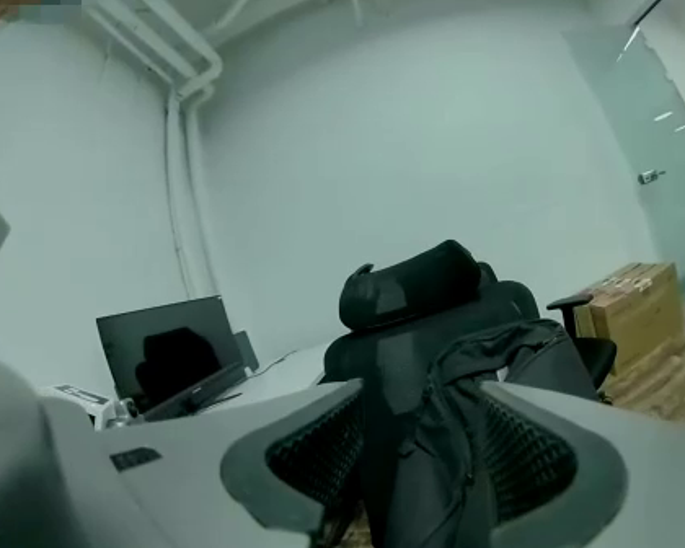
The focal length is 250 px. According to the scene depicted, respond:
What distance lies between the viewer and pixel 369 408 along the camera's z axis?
546mm

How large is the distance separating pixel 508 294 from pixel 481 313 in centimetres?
7.8

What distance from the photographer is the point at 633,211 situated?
1.022 metres

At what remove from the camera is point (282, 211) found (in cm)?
178.2

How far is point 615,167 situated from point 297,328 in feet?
9.076

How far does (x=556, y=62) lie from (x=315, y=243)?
2530 mm

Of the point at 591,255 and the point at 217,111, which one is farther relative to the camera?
the point at 217,111

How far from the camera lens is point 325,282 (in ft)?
5.621

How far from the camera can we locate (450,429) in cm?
40.2

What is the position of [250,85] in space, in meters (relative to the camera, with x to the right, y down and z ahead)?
(-0.897, -1.601, 1.875)

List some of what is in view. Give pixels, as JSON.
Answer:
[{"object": "backpack", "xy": [450, 527]}]

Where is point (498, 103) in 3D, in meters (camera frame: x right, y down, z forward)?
(1.073, -1.282, 1.333)

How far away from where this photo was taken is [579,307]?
1101mm

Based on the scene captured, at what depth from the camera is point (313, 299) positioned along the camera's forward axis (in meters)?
1.739

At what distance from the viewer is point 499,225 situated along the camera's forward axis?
4.533 feet

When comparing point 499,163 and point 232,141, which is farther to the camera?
point 232,141

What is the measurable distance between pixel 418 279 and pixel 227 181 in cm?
186.9
